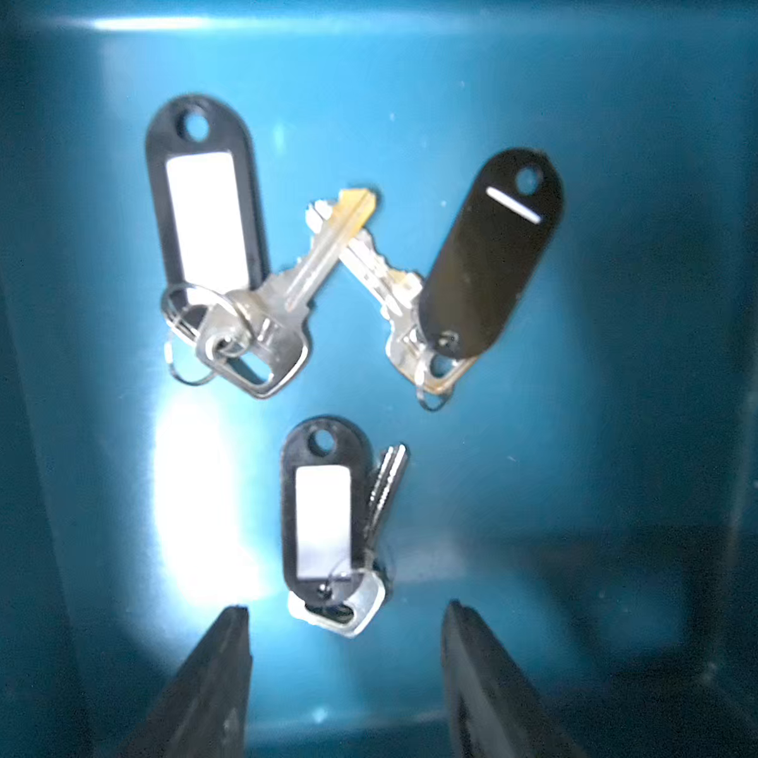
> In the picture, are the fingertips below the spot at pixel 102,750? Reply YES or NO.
NO.
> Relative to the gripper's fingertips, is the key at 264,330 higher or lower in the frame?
Higher.
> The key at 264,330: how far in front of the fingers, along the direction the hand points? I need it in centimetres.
3.3
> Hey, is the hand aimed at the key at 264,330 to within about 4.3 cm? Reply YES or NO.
NO.
